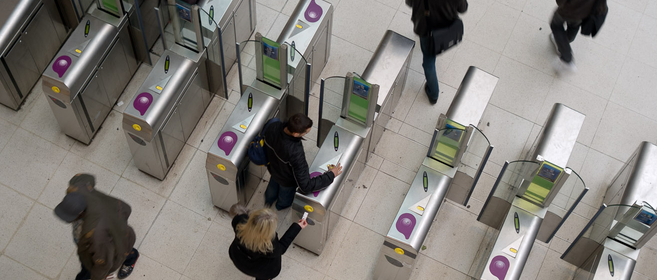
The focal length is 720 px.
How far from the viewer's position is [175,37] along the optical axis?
5.90 m

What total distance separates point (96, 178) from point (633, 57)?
5195 millimetres

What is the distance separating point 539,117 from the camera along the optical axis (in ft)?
22.0

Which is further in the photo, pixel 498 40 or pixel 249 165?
pixel 498 40

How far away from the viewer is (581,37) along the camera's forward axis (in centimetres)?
720

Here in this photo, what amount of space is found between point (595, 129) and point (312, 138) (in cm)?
262

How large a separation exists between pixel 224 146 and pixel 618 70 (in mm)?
4022

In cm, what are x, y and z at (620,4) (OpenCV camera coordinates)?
(297, -137, 739)

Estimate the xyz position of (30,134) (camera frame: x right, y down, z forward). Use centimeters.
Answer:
(-267, -5, 633)

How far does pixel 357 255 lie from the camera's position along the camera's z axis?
5959 mm

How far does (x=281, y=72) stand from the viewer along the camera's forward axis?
5.63 meters

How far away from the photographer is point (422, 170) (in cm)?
545

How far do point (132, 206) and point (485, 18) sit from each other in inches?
152

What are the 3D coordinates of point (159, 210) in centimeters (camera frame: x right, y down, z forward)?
(-144, 59, 606)

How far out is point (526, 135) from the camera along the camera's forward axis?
6588 mm

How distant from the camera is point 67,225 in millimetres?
5913

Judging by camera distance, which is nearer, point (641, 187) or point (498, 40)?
point (641, 187)

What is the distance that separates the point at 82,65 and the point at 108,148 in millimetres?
924

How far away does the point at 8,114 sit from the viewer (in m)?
6.42

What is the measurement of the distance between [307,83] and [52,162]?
7.82ft

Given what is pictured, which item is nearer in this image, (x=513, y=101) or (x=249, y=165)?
(x=249, y=165)
